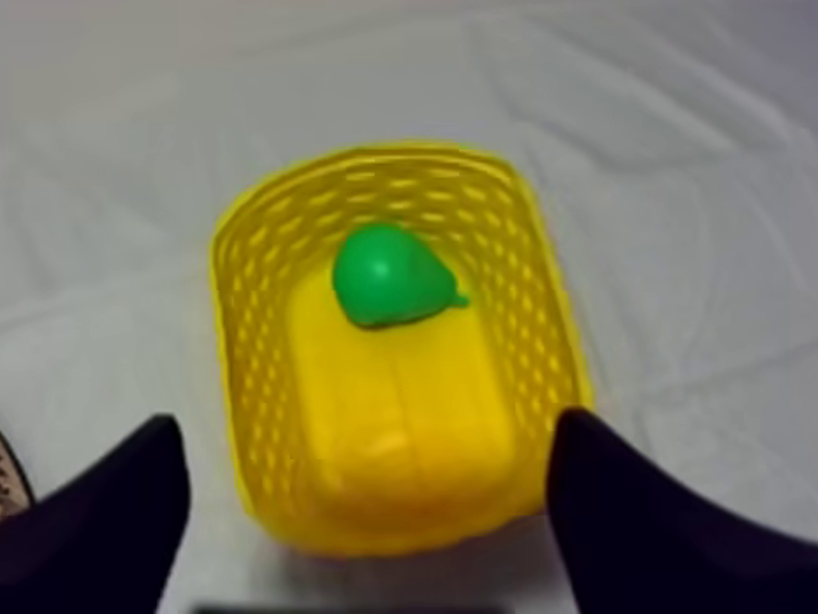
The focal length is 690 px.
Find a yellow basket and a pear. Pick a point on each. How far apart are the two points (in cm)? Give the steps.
Yellow basket: pixel (393, 419), depth ≈ 41.6 cm
Pear: pixel (393, 280), depth ≈ 40.3 cm
Difference across the image ≈ 8.5 cm
Depth difference = 41.6 − 40.3 = 1.3 cm
Total distance = √(difference across the image² + depth difference²) = √(8.5² + 1.3²) = 8.6 cm
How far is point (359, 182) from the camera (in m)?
0.396
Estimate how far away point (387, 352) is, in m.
0.436
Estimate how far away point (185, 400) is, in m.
0.429
